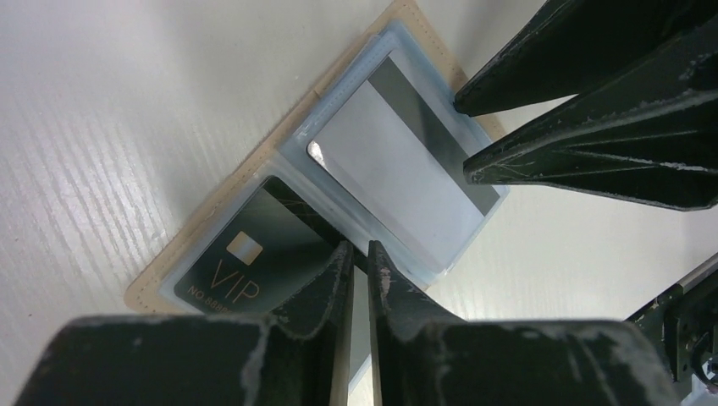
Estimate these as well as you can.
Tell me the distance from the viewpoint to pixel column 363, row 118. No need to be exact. about 15 centimeters
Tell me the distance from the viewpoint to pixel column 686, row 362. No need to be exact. about 30 centimeters
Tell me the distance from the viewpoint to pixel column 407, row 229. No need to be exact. about 16 centimeters
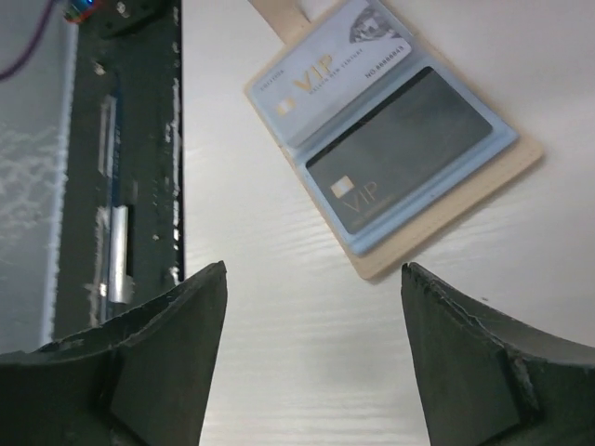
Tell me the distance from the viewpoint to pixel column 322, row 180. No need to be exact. about 22 centimeters
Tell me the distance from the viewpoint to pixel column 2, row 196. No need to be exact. about 37 centimeters
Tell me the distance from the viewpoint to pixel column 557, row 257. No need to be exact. about 17 centimeters
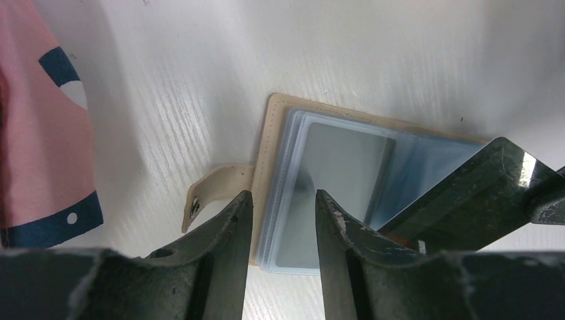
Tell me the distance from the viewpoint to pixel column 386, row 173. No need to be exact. about 17 centimeters
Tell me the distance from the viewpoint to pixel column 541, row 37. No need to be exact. about 17 centimeters
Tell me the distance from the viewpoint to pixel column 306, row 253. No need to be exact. about 18 centimeters
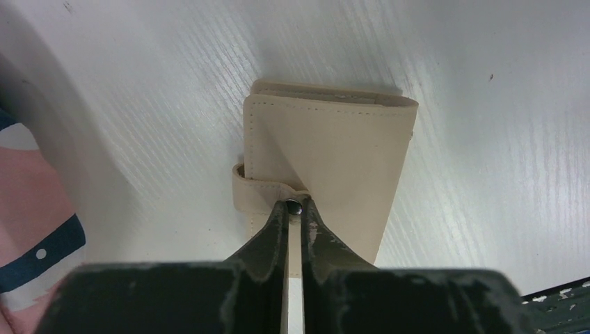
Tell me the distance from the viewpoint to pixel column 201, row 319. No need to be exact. about 3 centimeters
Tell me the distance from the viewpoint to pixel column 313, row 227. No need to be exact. about 10 centimeters
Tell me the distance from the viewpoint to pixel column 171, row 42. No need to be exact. about 13 centimeters
